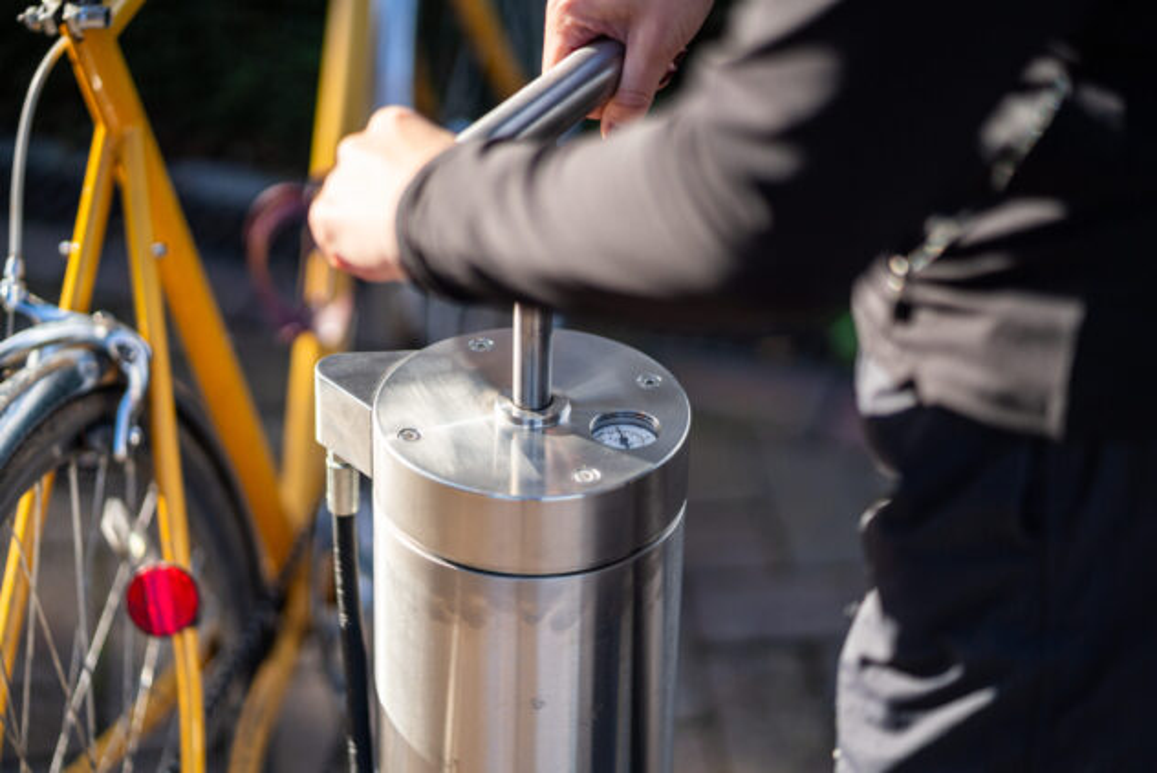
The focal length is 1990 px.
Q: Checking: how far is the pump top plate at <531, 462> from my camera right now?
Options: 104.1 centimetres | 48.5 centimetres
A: 104.1 centimetres
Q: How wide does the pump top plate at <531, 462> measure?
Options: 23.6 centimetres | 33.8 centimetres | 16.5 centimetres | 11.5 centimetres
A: 16.5 centimetres
